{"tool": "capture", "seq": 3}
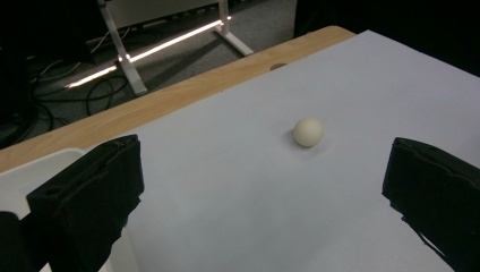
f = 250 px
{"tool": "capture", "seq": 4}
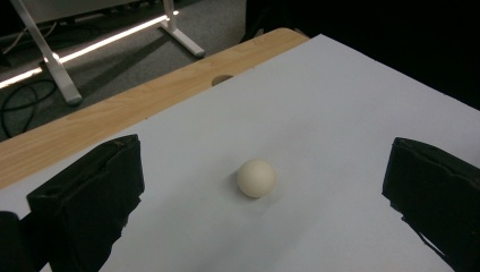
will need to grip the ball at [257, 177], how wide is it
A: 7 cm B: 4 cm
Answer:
B
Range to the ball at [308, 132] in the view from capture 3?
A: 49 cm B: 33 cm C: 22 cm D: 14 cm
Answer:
B
